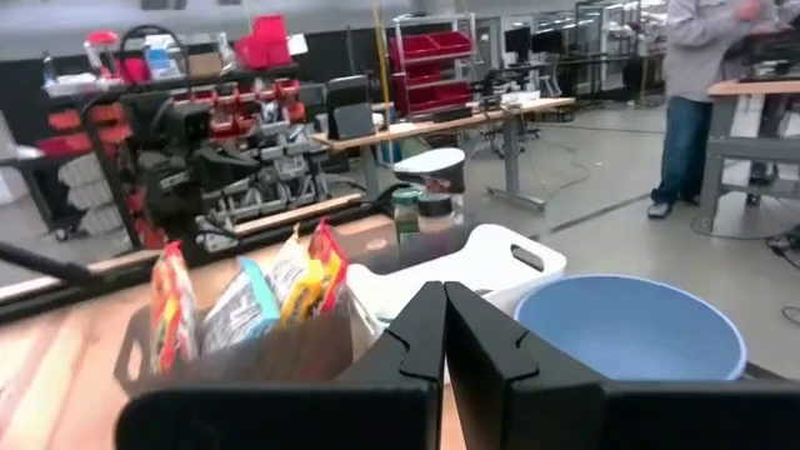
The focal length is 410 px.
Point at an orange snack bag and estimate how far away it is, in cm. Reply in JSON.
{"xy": [173, 313], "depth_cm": 32.8}
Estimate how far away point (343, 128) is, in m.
2.33
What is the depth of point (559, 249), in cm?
240.9
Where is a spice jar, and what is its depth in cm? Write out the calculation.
Location: (434, 204)
Edge pixels: (436, 194), (436, 231)
Apparent size = 231 - 194 = 37 px
True size ~ 4.6 cm
Depth = focal length * true size / apparent size = 410 * 4.6 / 37 = 51.0 cm
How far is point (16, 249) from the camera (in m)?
0.58
